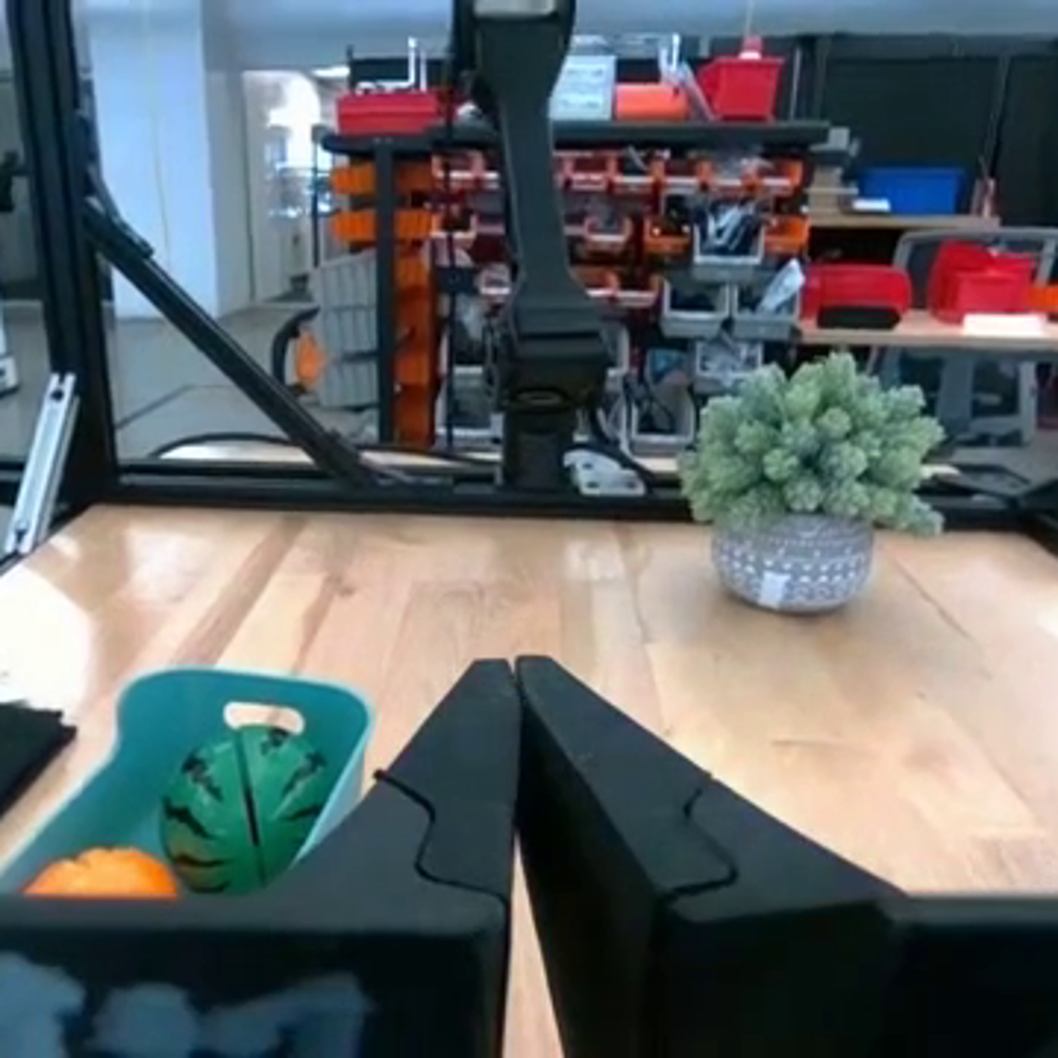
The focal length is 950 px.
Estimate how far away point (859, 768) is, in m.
0.415
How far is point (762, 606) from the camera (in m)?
0.571
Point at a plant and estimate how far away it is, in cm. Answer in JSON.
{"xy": [812, 445], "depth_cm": 51.3}
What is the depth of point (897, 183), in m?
3.495
